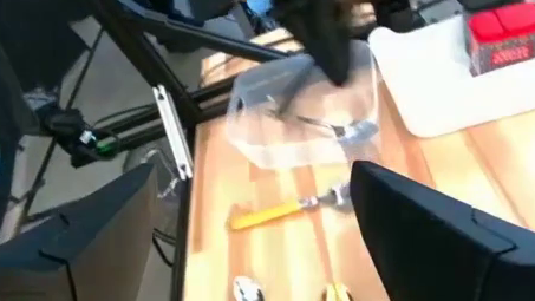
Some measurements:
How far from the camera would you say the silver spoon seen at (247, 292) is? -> 16.6 inches.
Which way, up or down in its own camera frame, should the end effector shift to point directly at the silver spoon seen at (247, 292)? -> It has to go down to point at the silver spoon seen at (247, 292).
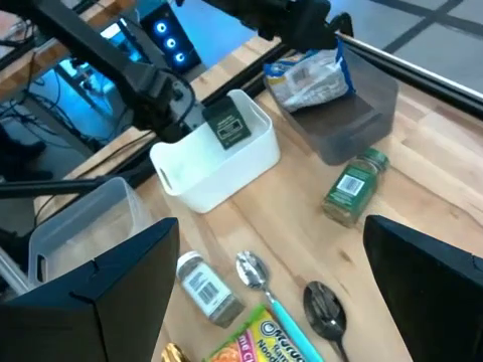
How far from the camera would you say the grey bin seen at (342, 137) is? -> 18.0 inches.
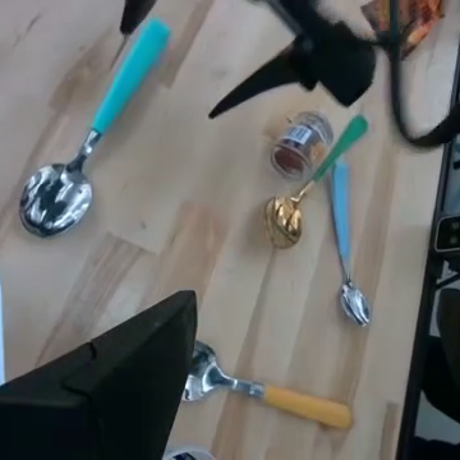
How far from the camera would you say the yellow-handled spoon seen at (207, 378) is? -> 11.6 inches.
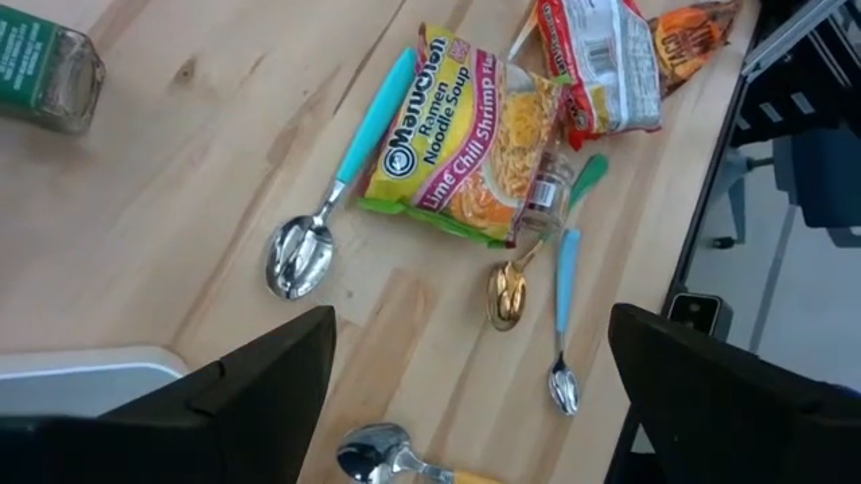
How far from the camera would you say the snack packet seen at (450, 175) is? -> 11.2 inches.
